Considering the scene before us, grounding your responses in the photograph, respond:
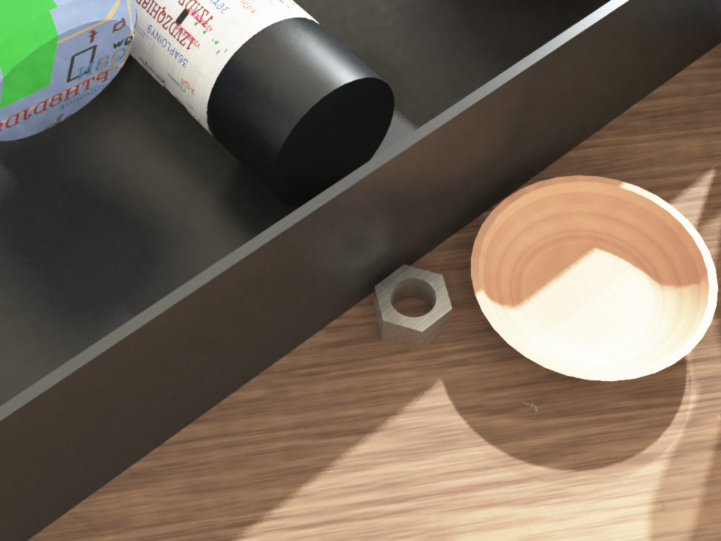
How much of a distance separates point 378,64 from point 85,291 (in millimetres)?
160

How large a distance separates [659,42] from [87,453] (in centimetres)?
27.3

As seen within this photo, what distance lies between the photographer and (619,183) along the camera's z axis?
45.9cm

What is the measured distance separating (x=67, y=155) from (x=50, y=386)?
16.3 cm

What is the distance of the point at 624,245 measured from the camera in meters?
0.461

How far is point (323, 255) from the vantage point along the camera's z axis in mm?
406

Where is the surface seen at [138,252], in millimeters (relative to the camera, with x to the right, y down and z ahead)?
(-85, -7, 459)

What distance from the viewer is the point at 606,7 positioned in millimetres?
433

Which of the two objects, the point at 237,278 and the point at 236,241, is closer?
the point at 237,278

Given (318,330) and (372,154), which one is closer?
(318,330)

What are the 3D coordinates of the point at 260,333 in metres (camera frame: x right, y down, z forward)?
(-0.035, 0.022, 0.413)

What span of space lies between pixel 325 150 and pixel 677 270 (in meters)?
0.139

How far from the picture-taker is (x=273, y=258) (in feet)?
1.259

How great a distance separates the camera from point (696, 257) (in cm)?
44.4

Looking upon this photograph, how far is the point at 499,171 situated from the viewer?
458 mm

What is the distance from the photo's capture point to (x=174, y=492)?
0.408m

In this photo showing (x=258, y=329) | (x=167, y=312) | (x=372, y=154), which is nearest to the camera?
(x=167, y=312)

